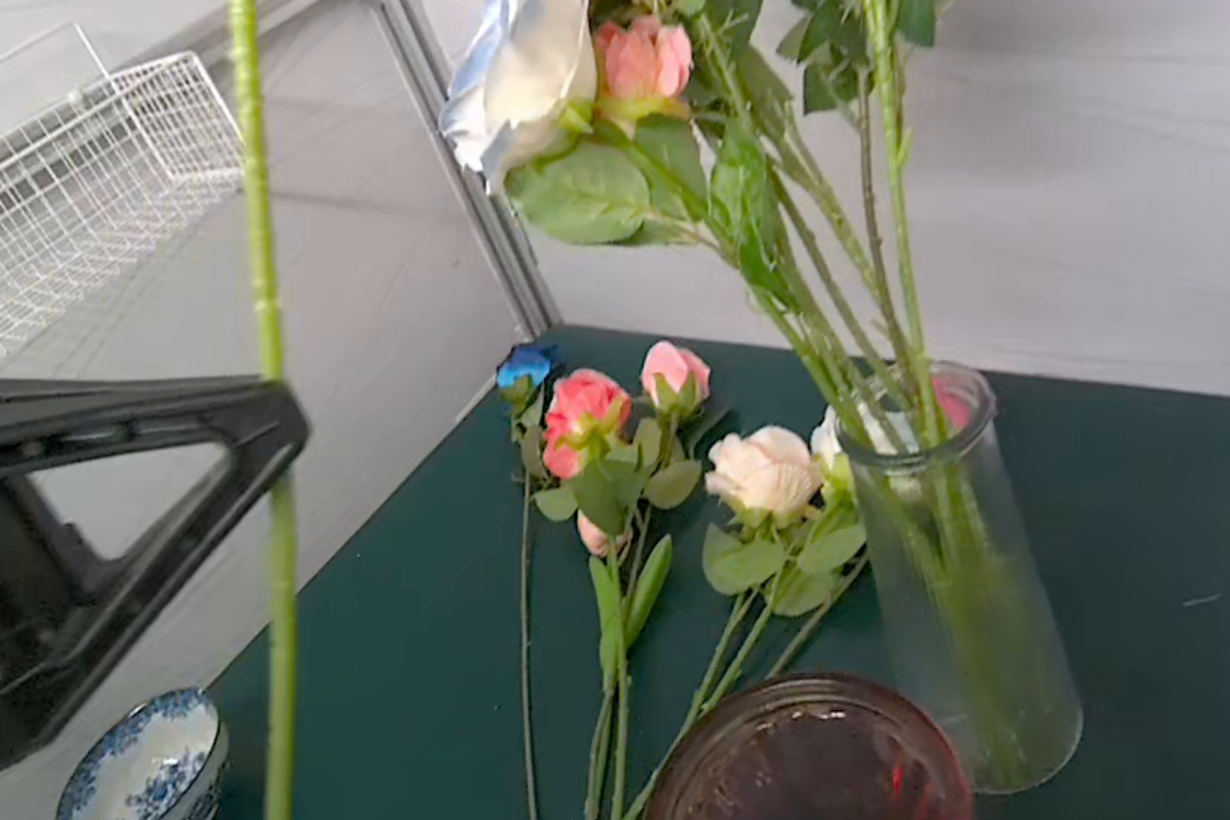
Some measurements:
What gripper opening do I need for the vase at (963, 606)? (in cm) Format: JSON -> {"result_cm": 7.2}
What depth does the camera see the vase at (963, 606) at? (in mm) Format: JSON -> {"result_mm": 471}
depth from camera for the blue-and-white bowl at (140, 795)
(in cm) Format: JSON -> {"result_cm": 70.3}
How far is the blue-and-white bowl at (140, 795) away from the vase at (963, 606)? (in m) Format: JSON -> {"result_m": 0.563}
